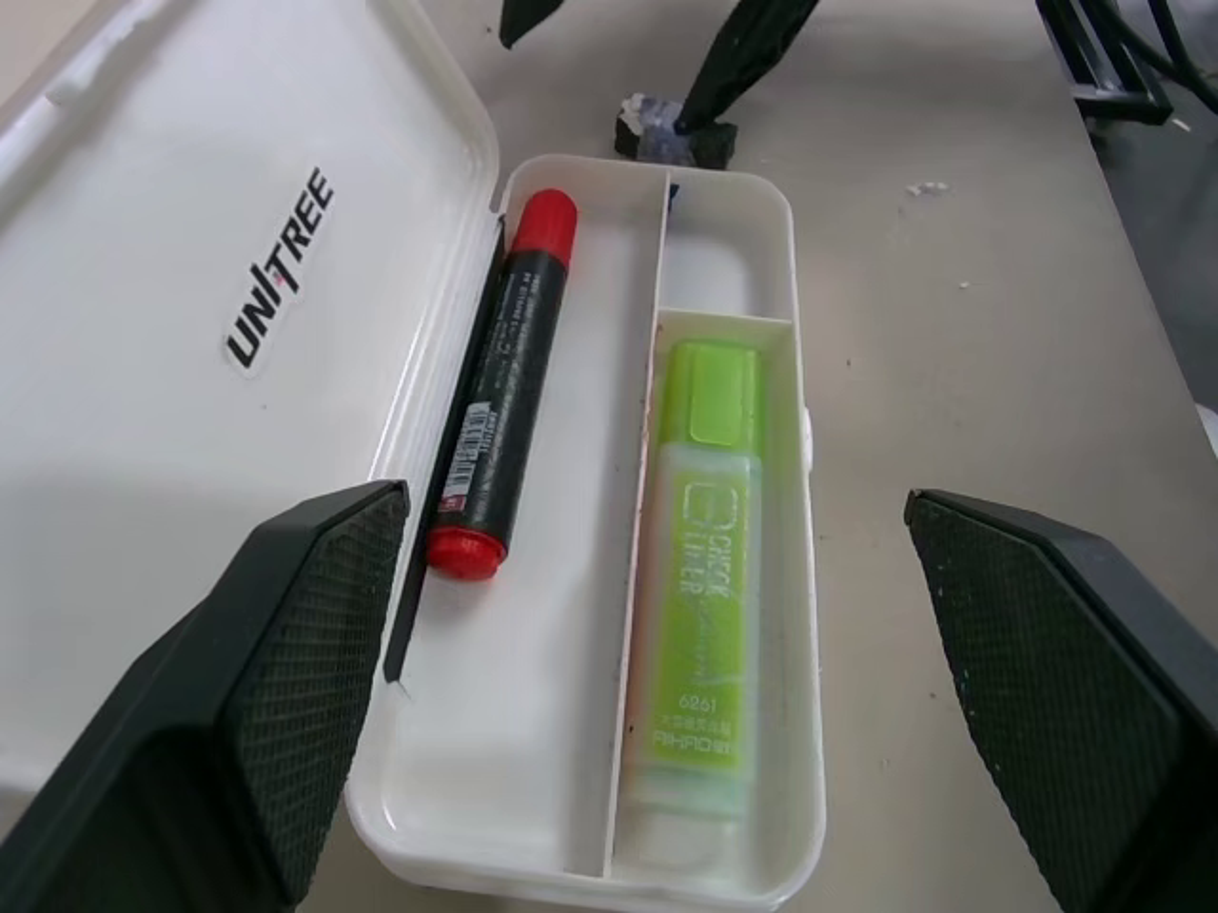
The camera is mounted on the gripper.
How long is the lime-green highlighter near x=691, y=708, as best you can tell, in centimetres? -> My estimate is 11 centimetres.
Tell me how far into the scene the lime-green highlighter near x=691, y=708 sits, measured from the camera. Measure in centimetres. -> The lime-green highlighter near x=691, y=708 sits about 14 centimetres away.
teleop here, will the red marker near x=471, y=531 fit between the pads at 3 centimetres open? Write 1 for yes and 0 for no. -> 1
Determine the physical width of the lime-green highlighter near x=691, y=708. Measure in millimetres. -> About 26 millimetres across.
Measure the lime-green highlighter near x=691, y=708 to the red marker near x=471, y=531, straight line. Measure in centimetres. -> Estimated: 6 centimetres.
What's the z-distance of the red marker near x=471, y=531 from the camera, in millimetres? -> 157 millimetres or so.
